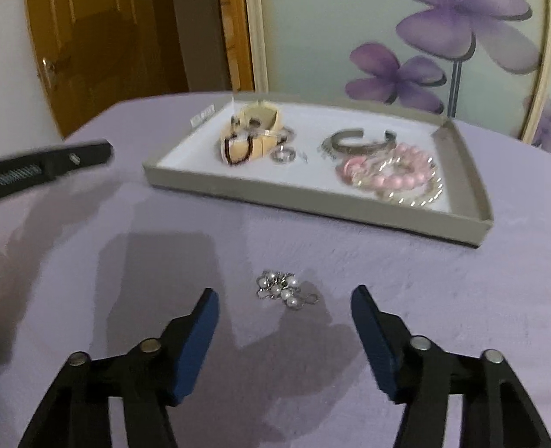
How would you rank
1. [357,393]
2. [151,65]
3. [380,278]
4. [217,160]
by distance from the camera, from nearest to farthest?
[357,393], [380,278], [217,160], [151,65]

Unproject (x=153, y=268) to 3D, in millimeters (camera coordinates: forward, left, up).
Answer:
(173, 86, -31)

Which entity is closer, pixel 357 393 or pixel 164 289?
pixel 357 393

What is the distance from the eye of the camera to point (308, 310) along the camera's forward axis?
0.473 ft

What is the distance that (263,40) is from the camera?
61.2 centimetres

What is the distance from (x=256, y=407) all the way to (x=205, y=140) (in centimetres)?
27.5

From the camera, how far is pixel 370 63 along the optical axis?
1.885 feet

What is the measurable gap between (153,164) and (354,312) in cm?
22.4

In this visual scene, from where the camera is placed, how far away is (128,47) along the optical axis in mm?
1092

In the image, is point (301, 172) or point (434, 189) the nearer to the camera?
point (434, 189)

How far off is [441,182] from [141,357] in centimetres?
25.1

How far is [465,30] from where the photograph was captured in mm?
395

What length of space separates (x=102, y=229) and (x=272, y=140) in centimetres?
18.3

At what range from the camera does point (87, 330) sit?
13.8cm

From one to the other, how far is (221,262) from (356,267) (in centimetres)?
8.7

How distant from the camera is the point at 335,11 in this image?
1.646ft

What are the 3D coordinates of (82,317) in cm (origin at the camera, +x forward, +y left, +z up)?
(14.5, 13.9, -6.6)

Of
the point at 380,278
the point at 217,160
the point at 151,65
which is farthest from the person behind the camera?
the point at 151,65

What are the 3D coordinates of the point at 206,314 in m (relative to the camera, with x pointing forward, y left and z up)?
(0.097, 0.027, -0.035)

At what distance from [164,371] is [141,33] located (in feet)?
5.771

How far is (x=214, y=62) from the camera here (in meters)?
2.088

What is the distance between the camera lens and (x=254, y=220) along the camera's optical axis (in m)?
0.198

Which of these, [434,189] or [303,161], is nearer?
[434,189]
